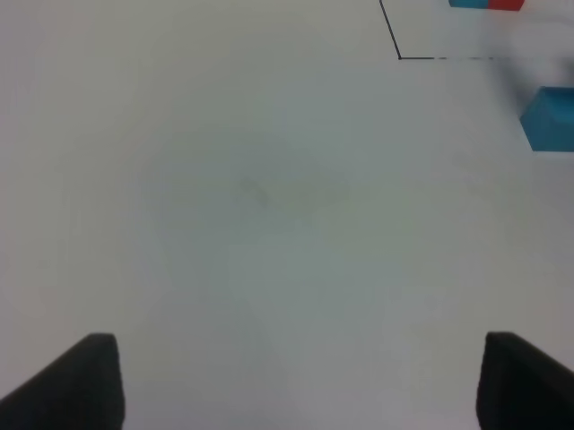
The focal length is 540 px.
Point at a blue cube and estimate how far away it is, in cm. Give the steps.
Pixel: (549, 119)
Opposite edges: (547, 87), (547, 151)
Apparent size = 151 − 87 = 64 px
Physical size ≈ 5.4 cm
Distance = focal length × physical size / apparent size = 540 × 5.4 / 64 = 45.6 cm
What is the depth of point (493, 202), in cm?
43.3
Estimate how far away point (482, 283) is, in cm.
38.7
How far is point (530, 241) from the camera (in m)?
0.414
